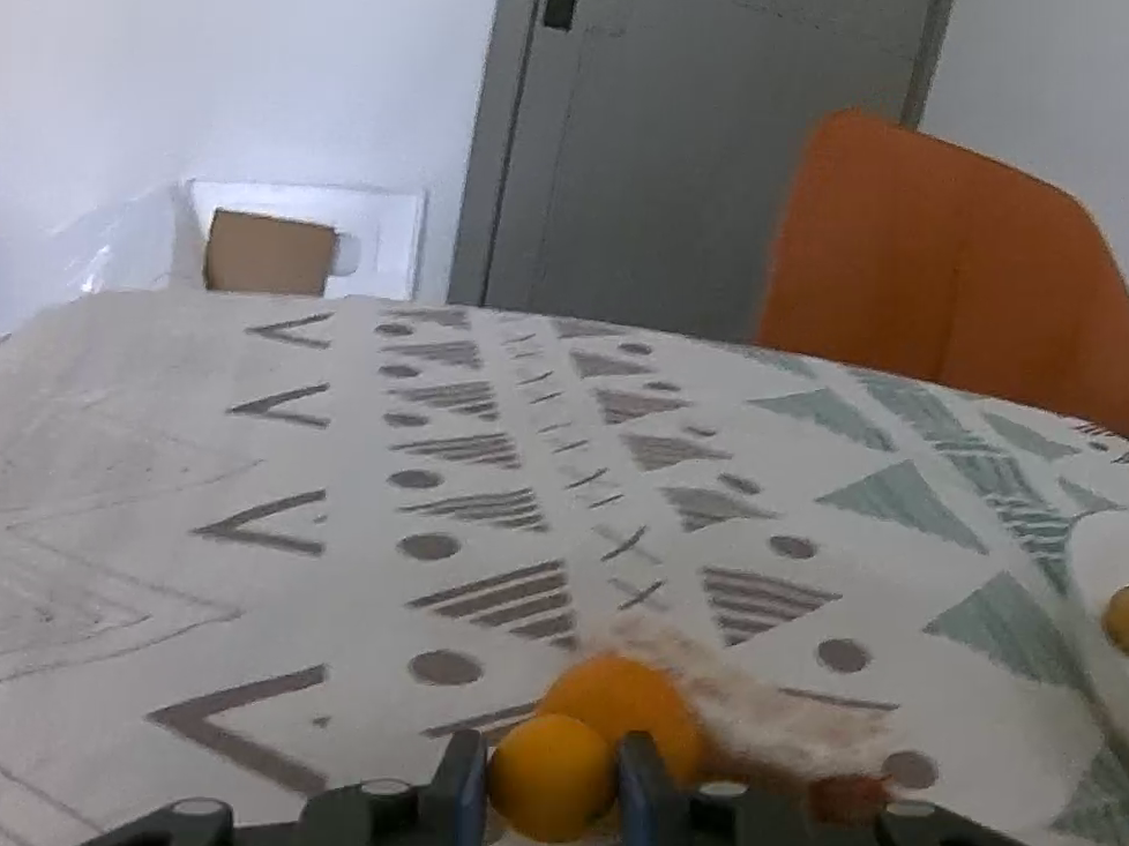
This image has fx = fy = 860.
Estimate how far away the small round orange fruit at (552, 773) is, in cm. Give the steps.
Physical size ~ 2.2 cm
Opposite edges: (552, 713), (552, 844)
Apparent size = 844 - 713 = 131 px
Depth = focal length * physical size / apparent size = 860 * 2.2 / 131 = 14.4 cm
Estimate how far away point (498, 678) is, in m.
0.221
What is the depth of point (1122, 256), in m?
1.022
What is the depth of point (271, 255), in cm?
147.1
